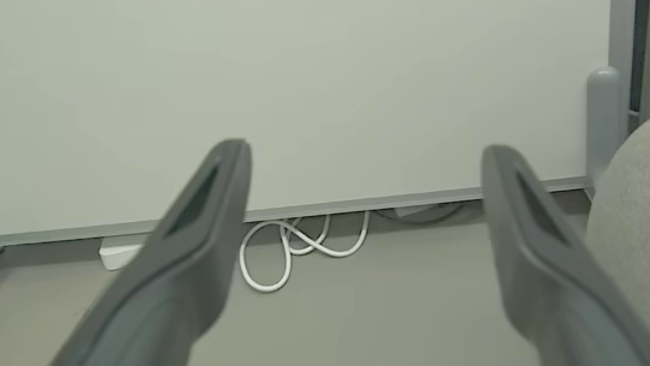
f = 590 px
how far away is the point at (76, 300) from the point at (276, 59)
[meters] Return JSON.
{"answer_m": 0.487}
Looking at this photo, what's the depth of the point at (119, 72)? [meters] Return JSON.
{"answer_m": 0.779}
Along the viewing direction, how far away is the point at (76, 300)? [meters] Return JSON.
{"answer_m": 0.923}
